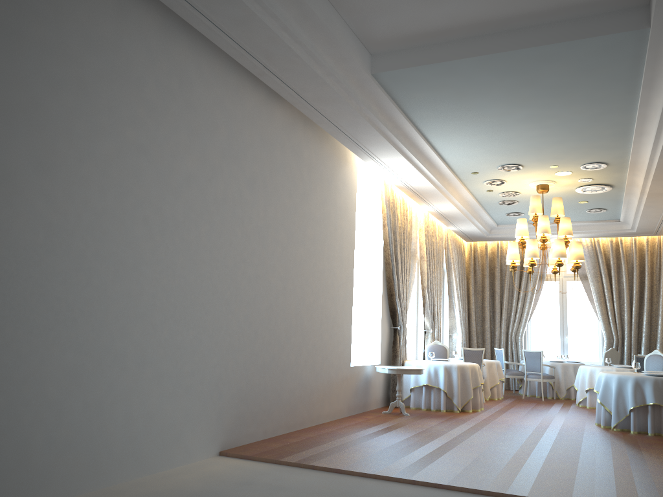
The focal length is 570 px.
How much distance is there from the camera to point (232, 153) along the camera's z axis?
631 centimetres

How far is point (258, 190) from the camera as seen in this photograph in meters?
6.77

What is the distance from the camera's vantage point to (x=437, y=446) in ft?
22.2

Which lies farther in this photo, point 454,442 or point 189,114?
point 454,442

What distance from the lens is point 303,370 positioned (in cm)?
770

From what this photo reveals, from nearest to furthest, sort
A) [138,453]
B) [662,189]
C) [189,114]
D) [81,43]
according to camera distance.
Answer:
[81,43], [138,453], [189,114], [662,189]

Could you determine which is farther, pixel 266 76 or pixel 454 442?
pixel 454 442

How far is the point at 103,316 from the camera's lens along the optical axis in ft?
15.1

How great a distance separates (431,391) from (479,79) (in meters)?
5.69

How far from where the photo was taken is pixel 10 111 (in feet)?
12.9

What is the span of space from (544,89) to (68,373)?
6.06 meters

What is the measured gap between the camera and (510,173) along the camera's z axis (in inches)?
416

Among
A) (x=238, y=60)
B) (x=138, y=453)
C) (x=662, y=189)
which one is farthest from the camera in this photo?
(x=662, y=189)

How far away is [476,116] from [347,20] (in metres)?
2.66

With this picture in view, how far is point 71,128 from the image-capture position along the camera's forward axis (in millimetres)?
4377

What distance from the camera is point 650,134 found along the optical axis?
8136 mm

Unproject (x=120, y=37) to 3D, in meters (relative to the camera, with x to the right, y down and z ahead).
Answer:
(-1.78, -1.78, 4.86)

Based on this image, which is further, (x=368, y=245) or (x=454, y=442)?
(x=368, y=245)

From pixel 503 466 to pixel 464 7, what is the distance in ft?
15.3

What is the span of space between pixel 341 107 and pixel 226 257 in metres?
2.45

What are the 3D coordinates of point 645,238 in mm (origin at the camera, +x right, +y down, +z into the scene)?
(8060, -258, 14752)

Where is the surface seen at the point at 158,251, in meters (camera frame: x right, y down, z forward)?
(-1.57, 0.03, 5.21)

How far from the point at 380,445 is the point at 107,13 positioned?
17.2 feet
